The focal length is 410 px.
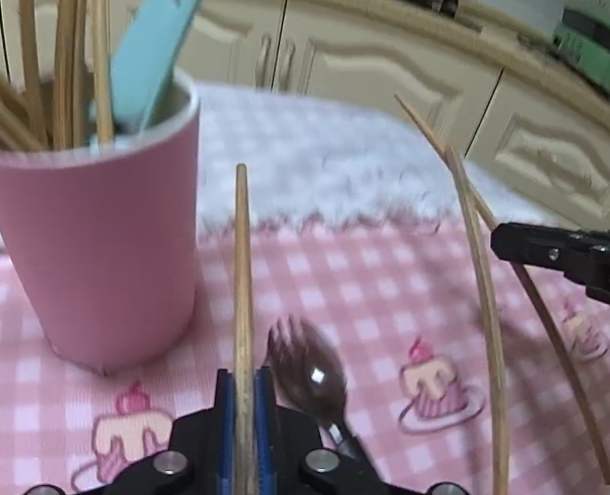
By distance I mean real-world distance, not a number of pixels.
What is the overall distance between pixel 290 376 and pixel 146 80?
13.6 centimetres

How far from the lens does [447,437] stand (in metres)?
0.174

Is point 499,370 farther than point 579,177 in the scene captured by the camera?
No

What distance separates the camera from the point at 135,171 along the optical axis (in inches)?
4.07

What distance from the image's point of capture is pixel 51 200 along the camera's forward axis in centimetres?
9.5

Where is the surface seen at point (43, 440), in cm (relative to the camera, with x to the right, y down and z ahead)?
(-10.4, 7.8, 12.7)

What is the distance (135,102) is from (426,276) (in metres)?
0.192

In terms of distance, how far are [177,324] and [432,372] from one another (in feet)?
0.425

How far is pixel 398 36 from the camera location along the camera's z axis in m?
0.643

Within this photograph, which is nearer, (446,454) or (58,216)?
(58,216)

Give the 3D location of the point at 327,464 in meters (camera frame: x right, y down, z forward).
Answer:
(0.006, 0.045, 0.077)

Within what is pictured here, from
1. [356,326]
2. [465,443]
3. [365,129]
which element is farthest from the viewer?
[365,129]

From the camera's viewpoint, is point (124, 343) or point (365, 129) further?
point (365, 129)

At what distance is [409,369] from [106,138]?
0.571ft

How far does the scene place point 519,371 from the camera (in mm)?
213

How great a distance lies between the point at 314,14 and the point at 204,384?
688mm

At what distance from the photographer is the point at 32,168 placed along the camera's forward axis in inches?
3.43

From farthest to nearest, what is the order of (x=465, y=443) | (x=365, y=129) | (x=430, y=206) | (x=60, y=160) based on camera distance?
(x=365, y=129) → (x=430, y=206) → (x=465, y=443) → (x=60, y=160)

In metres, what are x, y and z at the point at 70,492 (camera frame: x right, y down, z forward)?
(-0.087, 0.094, 0.117)

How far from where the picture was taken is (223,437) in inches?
3.33

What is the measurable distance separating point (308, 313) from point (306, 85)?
2.117ft

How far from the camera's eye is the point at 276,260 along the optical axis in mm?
229

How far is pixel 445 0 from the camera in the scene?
2.633 ft
